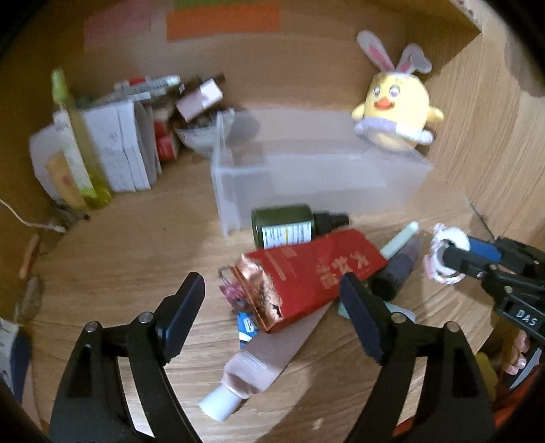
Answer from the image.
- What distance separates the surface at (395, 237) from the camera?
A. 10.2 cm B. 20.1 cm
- B.
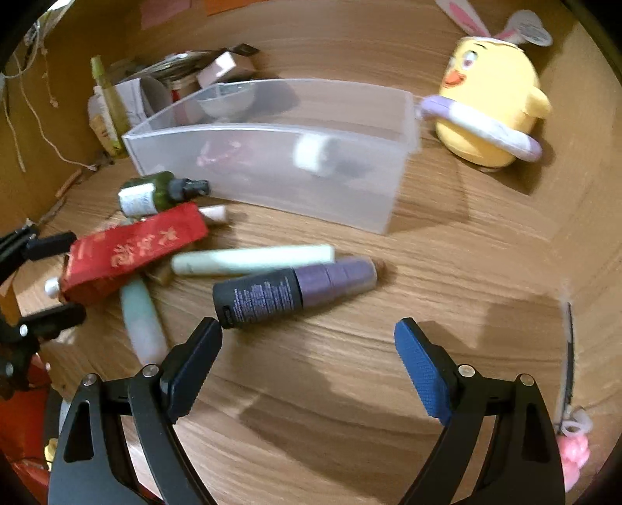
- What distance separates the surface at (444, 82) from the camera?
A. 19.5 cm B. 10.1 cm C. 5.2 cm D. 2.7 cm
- A.
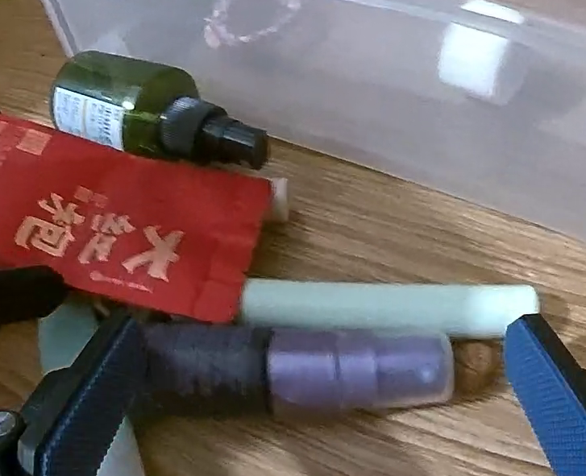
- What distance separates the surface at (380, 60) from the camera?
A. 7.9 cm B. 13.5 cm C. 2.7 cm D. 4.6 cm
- B.
